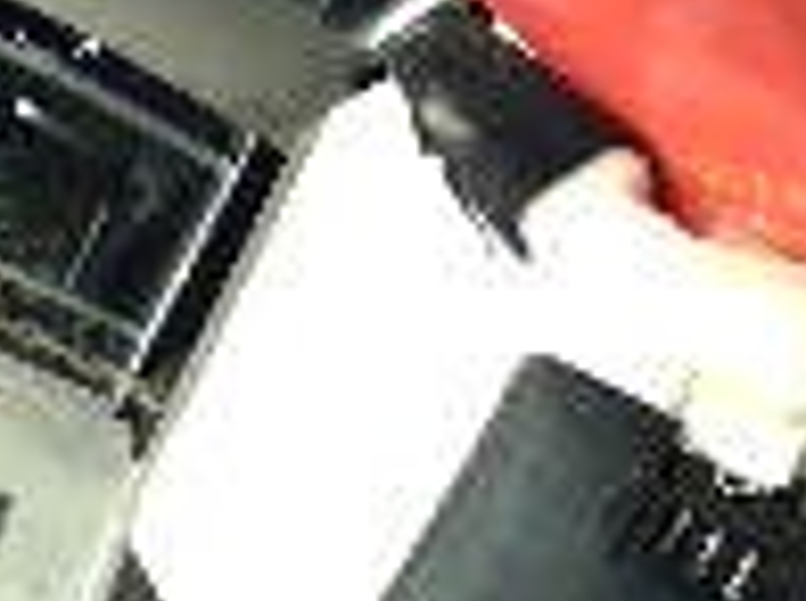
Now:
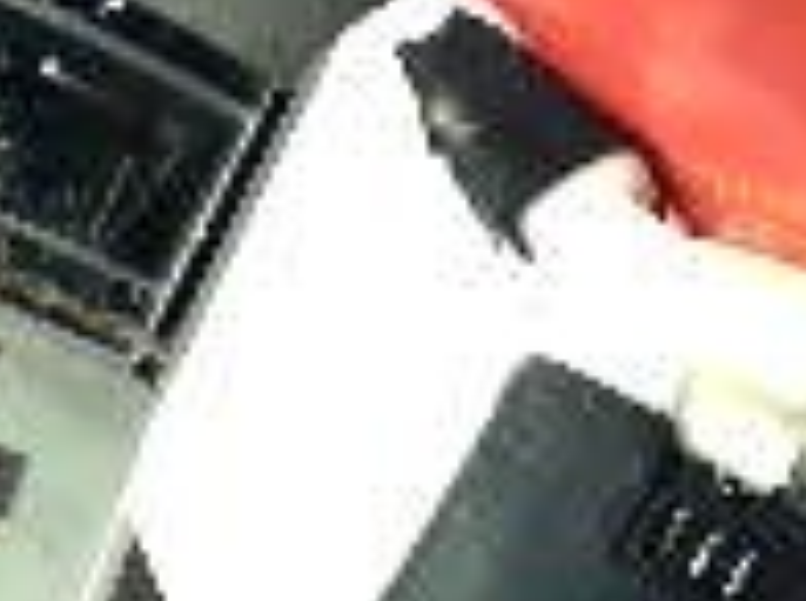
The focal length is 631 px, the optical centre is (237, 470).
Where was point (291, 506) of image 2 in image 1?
[305, 547]
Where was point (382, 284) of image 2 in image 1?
[381, 356]
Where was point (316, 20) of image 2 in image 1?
[299, 81]
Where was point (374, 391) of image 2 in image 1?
[377, 449]
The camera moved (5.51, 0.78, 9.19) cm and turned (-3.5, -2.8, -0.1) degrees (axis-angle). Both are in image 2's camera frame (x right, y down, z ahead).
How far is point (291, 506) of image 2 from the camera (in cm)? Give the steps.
Same point in image 1: (305, 547)
Lens distortion: small
Without the rotation = (305, 547) rotated by (3.5, 2.8, 0.1) degrees = (336, 509)
Parallax in x = 336 − 291 = 45 px
Pixels from centre = 336 − 237 = 99 px
Depth = (focal length × move right − pixels from centre × move ahead) / parallax = (631 × 5.51 − 99 × 9.19) / 45 = (3476.81 − 909.81) / 45 = 2567 / 45 = 57.0 cm
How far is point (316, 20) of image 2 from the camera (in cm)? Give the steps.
Same point in image 1: (299, 81)
Lens distortion: too large to triangulate
Depth ≈ 197.1 cm
